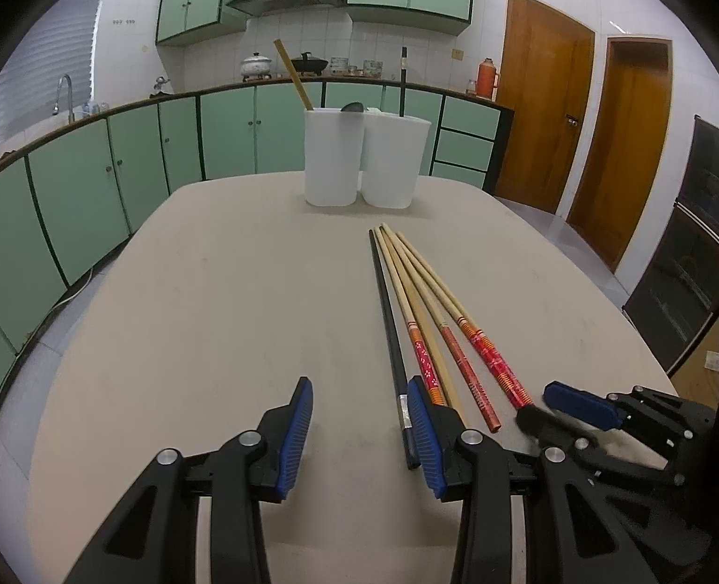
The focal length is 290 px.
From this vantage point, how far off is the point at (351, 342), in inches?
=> That's 7.2 in.
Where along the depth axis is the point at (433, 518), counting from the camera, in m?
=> The depth is 0.099 m.
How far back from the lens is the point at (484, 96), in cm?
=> About 149.4 cm from the camera.
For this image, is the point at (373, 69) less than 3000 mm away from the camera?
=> yes
